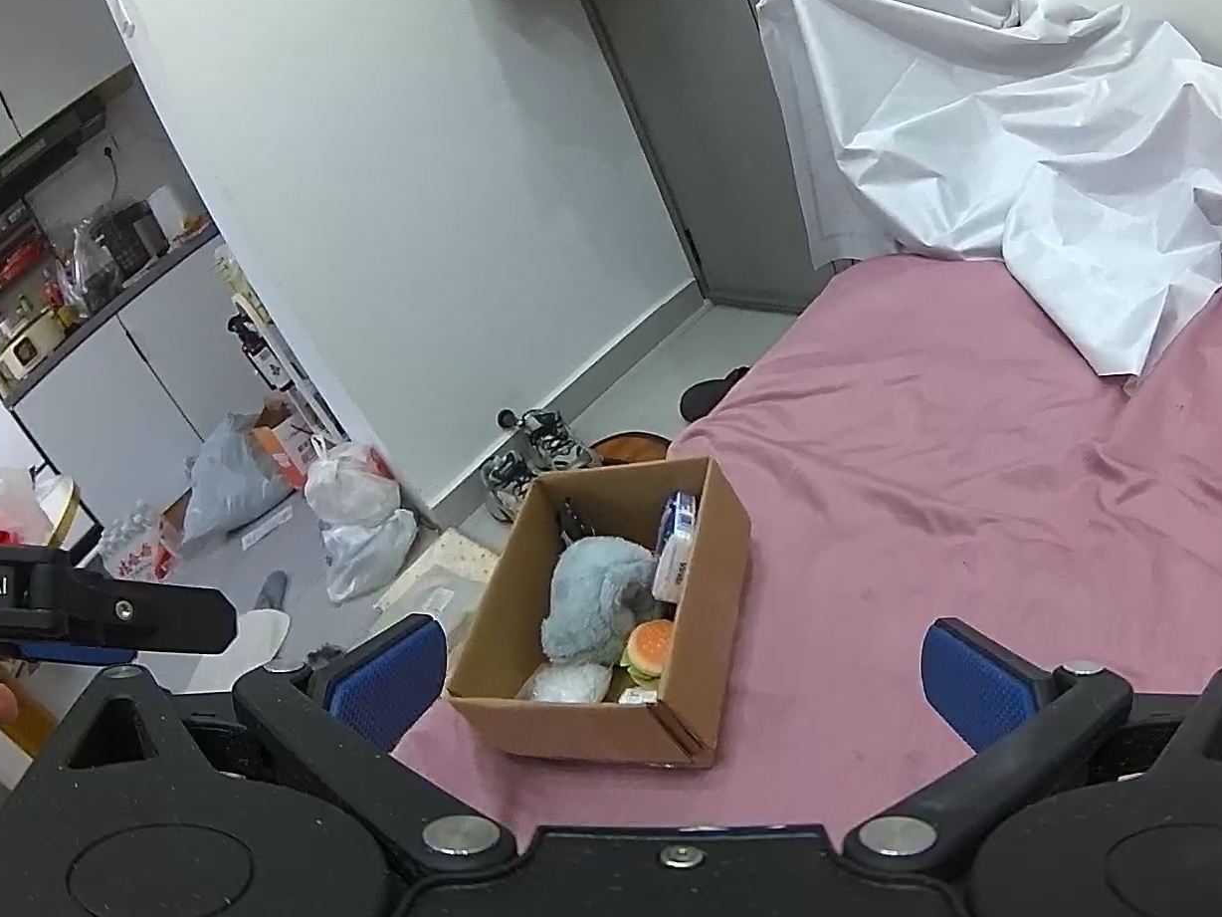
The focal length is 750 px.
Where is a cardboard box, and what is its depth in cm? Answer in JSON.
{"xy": [680, 727], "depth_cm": 40.8}
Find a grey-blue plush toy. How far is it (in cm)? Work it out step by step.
Position in the image: (602, 578)
Endpoints: (598, 663), (603, 536)
Apparent size = √((603 - 598)² + (663 - 536)²) = 127 px
Real size ≈ 9.0 cm
Distance from the camera = focal length · real size / apparent size = 750 · 9.0 / 127 = 53.1 cm
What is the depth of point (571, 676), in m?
0.496
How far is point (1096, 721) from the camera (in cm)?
7.3
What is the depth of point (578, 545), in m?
0.536
